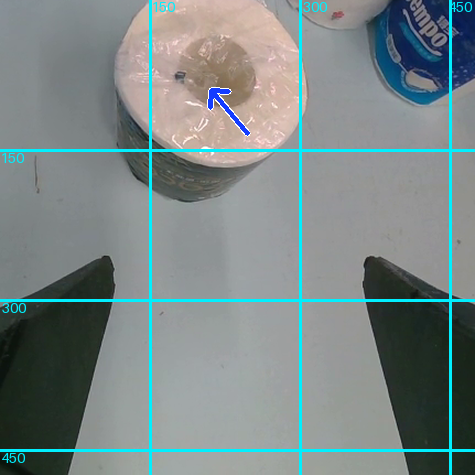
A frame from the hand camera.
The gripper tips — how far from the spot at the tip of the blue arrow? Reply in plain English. The gap is 10.5 cm.
